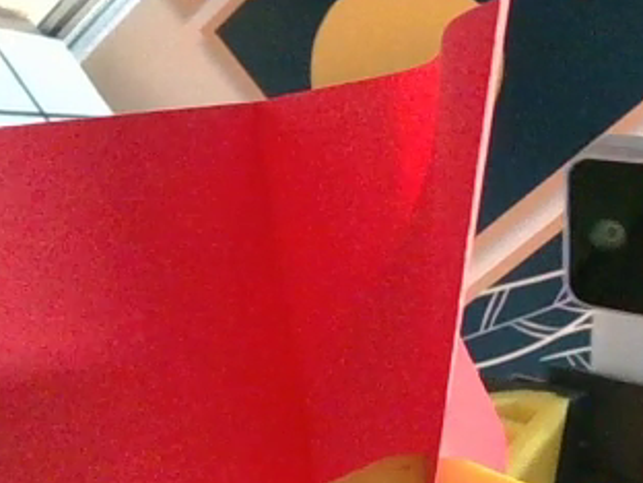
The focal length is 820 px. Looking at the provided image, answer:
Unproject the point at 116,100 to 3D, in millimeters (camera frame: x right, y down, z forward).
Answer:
(-202, -141, 827)

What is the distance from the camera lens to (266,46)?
76.6 centimetres

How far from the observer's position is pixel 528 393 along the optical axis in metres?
0.197

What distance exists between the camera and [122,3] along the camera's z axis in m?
0.804

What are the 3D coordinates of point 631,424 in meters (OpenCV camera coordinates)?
(0.078, 0.046, 0.200)

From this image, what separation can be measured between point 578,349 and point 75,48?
558mm

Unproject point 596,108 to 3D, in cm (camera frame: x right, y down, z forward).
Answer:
(23.1, -11.2, 66.1)

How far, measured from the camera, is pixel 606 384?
205 mm

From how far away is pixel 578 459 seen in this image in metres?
0.206

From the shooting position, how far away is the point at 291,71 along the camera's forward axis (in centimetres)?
75.9

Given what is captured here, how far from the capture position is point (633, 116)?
2.133ft

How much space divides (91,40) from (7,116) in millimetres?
208

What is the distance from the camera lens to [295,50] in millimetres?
756

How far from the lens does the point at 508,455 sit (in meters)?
0.169
